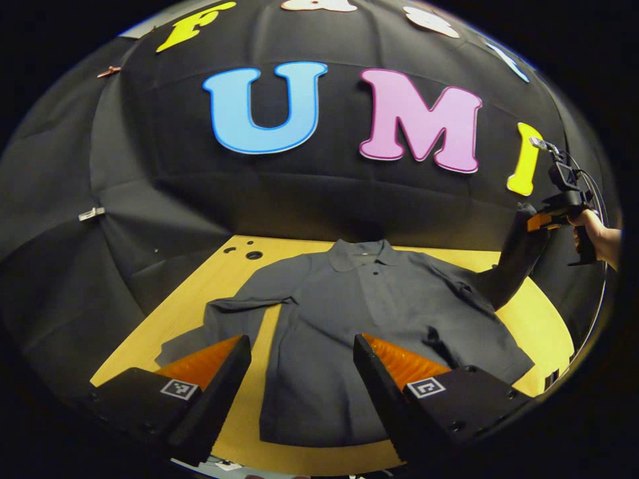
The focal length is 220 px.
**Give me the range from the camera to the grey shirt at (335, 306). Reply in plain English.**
It's 17.0 inches away.

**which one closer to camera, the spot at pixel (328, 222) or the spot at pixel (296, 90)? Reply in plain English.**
The spot at pixel (296, 90) is nearer.

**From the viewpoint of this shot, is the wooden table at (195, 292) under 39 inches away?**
yep

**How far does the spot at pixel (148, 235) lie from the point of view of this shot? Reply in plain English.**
Approximately 22.9 inches.

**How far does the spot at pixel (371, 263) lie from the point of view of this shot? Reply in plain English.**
Close to 24.1 inches.

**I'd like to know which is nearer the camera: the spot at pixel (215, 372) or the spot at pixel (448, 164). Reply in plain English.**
Looks like the spot at pixel (215, 372).

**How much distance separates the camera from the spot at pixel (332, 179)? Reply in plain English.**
22.5 inches, roughly.

